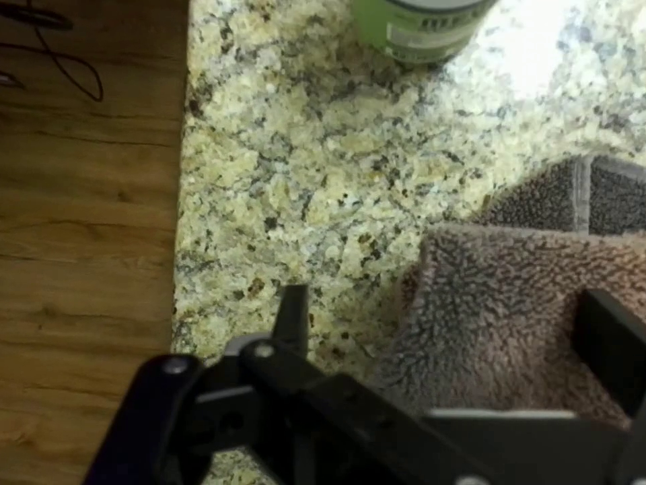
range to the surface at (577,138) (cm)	24.6
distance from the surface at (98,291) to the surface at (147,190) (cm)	27.0
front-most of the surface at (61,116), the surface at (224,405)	surface at (224,405)
